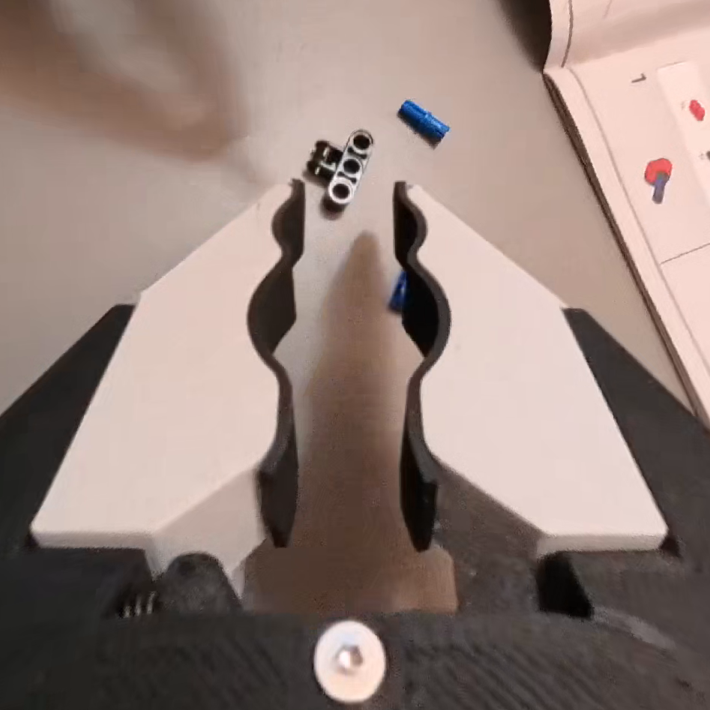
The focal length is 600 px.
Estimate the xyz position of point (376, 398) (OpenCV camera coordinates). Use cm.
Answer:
(0.6, 1.0, 16.5)

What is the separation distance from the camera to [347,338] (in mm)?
165

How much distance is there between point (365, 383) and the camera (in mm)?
165

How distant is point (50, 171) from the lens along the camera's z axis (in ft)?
0.49

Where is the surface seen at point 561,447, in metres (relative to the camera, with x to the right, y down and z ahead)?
(0.025, 0.010, 0.076)

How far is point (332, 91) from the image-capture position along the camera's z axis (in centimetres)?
16.8

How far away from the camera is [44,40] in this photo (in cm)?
15.0

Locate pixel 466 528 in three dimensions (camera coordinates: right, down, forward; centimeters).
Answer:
(1.3, 1.9, 7.5)

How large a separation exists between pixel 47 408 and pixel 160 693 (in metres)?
0.04

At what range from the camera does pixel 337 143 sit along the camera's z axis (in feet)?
0.55

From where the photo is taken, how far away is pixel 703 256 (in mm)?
191

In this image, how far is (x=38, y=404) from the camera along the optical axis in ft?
0.26

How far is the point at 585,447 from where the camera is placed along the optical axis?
7.6 cm
